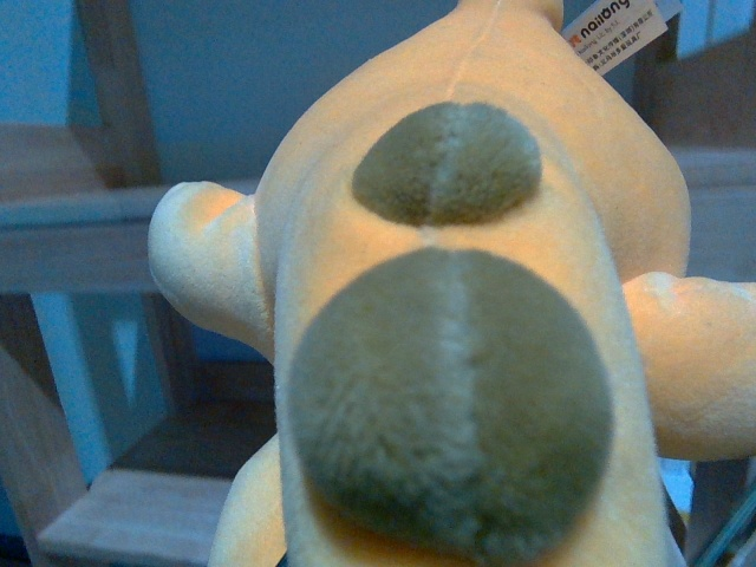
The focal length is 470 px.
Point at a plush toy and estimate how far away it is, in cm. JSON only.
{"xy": [450, 251], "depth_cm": 6.1}
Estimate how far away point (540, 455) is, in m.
0.054
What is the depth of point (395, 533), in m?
0.053
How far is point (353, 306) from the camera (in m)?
0.062
